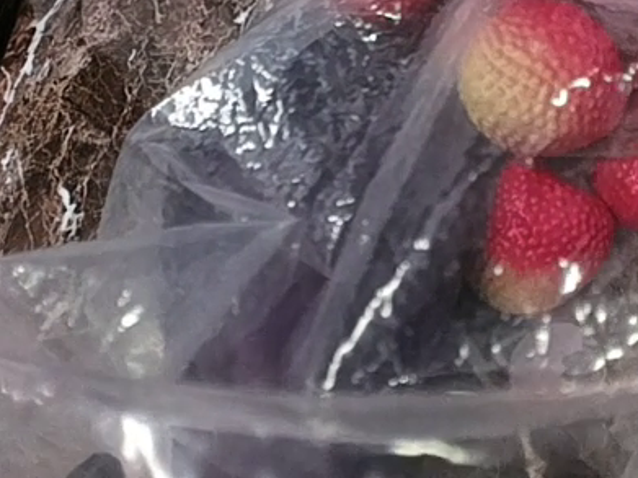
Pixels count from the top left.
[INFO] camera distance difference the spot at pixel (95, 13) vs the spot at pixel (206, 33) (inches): 1.8
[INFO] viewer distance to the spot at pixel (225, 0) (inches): 10.0
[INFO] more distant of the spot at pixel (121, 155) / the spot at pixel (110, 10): spot at pixel (110, 10)
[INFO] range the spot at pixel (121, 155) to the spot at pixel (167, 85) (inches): 1.6
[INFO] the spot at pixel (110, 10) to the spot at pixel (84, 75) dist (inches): 2.1
